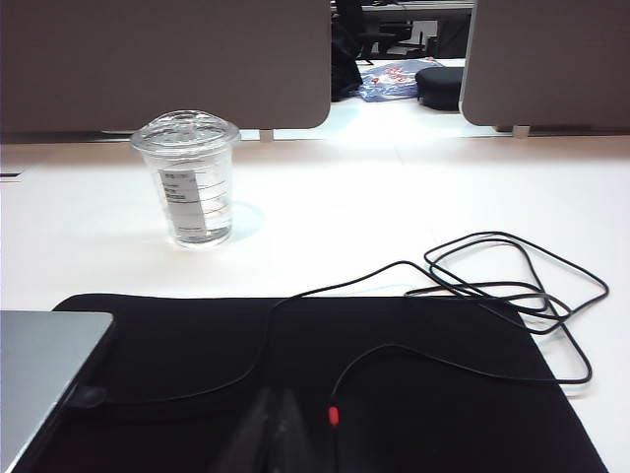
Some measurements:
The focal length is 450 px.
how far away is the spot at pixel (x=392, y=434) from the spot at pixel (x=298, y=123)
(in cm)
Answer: 53.7 cm
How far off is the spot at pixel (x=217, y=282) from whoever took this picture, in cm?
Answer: 38.9 cm
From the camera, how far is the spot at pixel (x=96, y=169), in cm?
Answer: 61.9 cm
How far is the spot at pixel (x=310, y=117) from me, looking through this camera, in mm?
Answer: 694 mm
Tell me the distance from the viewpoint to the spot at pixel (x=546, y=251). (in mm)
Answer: 423 mm
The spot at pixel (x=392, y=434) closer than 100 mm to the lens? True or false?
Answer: false
